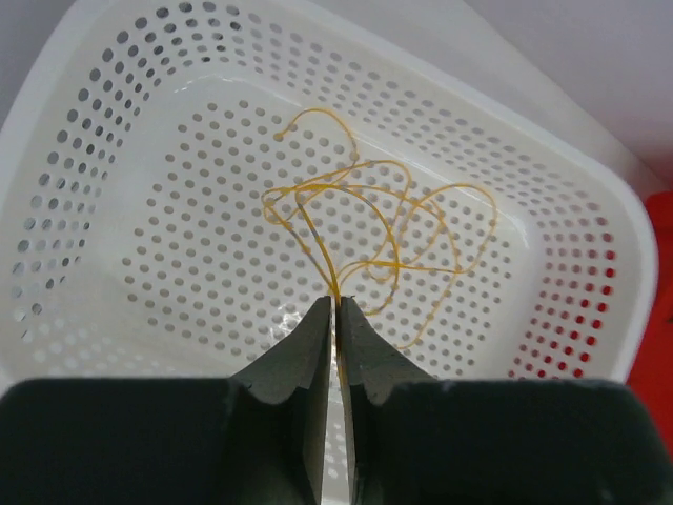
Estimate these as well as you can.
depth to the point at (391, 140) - 28.9 cm
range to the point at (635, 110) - 29.5 cm
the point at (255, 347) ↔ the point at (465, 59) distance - 25.6 cm
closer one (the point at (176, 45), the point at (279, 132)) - the point at (176, 45)
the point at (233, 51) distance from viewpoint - 24.8 cm
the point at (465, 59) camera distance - 29.7 cm
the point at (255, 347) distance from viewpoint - 28.8 cm
